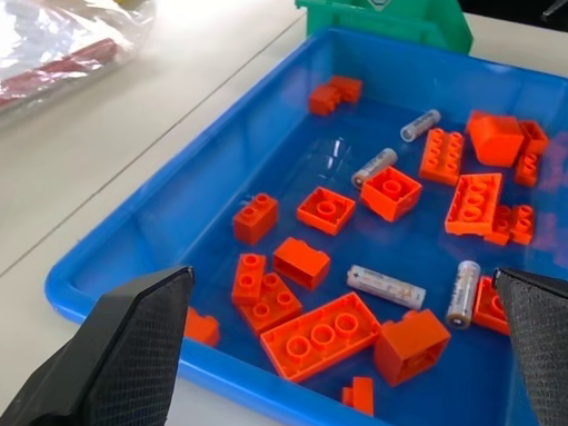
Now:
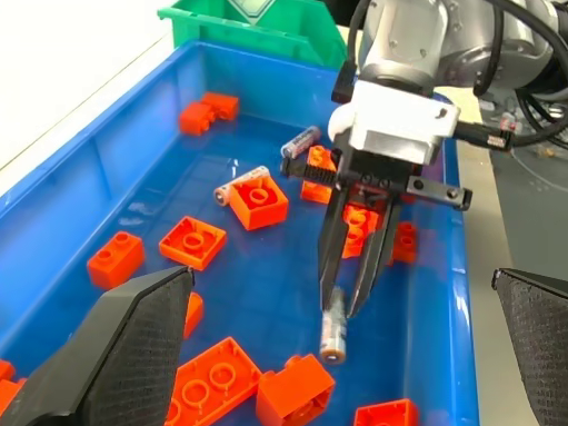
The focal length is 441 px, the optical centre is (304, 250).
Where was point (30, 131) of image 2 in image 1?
[180, 108]
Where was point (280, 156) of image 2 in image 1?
[400, 137]
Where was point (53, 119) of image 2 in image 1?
[199, 98]
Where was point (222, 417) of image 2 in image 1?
[345, 358]
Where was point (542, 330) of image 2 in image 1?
on the gripper
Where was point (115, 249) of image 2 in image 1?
[256, 208]
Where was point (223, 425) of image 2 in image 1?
[346, 364]
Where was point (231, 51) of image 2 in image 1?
[361, 37]
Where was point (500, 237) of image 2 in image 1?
out of view
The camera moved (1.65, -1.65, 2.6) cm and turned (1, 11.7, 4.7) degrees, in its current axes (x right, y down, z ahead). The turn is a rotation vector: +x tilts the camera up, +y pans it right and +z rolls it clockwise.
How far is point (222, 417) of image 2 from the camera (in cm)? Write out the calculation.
Same point in image 1: (345, 358)
Lens distortion: small
Without the rotation = (345, 358) rotated by (-1, -11.7, -4.7) degrees = (264, 366)
Disparity in y = 366 - 417 = -51 px
Pixels from centre = 366 - 250 = 116 px
Depth = (focal length * move down - pixels from centre * move ahead) / disparity = (441 * (-1.65) - 116 * 2.6) / (-51) = (-727.65 - 301.6) / (-51) = -1029.25 / (-51) = 20.2 cm
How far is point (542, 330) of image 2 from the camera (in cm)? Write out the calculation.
Same point in image 1: it moves with the camera, so can't triangulate
Depth: about 8.3 cm
